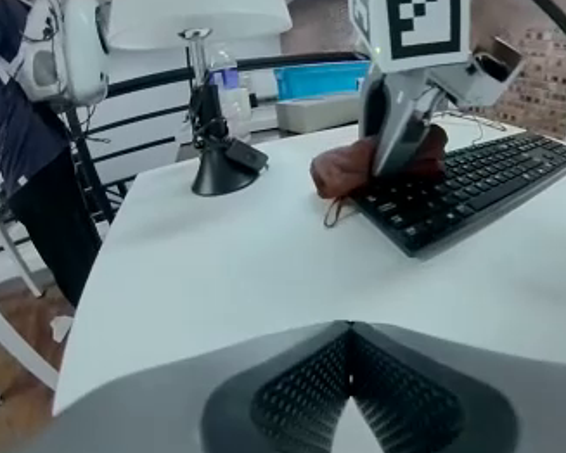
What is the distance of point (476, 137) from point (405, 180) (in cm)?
31.0

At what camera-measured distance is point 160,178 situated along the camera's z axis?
1.441 ft

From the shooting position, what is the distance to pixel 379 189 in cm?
24.4

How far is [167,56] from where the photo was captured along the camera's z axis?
3801 mm

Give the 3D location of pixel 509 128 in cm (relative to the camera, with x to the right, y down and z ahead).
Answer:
(51.0, -21.9, 42.7)

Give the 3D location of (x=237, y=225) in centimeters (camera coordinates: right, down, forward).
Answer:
(-4.6, -0.1, 27.5)

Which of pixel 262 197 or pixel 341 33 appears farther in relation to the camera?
pixel 341 33

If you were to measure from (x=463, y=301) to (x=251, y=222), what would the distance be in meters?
0.206

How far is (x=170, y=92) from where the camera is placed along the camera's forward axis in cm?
176.7

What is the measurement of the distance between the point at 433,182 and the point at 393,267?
0.120 meters

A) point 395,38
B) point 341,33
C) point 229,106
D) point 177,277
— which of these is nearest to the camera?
point 395,38

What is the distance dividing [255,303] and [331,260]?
0.220ft

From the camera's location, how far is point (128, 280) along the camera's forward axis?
9.04 inches

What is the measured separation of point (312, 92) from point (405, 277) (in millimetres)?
761

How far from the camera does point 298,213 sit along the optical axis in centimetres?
27.5

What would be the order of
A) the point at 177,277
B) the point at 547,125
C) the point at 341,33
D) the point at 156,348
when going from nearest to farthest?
1. the point at 156,348
2. the point at 177,277
3. the point at 547,125
4. the point at 341,33

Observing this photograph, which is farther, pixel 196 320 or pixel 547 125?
pixel 547 125

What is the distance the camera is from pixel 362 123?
9.91 inches

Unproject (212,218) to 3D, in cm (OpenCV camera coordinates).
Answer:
(-7.9, -0.8, 29.6)

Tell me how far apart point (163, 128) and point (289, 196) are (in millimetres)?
1884

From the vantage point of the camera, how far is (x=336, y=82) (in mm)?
750

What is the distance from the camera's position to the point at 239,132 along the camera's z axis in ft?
1.817

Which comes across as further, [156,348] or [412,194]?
[412,194]
